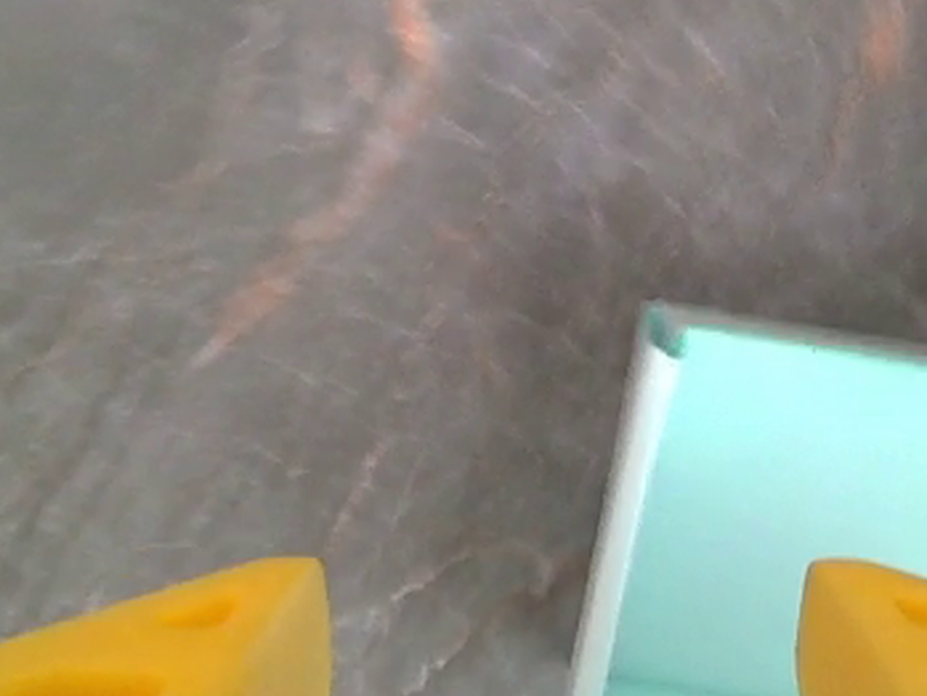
How far do I need to slide sideways to line up with the box at <907, 487> (metres)?
0.089 metres right, approximately.
Along the direction of approach, how far does the box at <907, 487> lie ahead of the tips (metres)?
Around 0.143 metres to go.
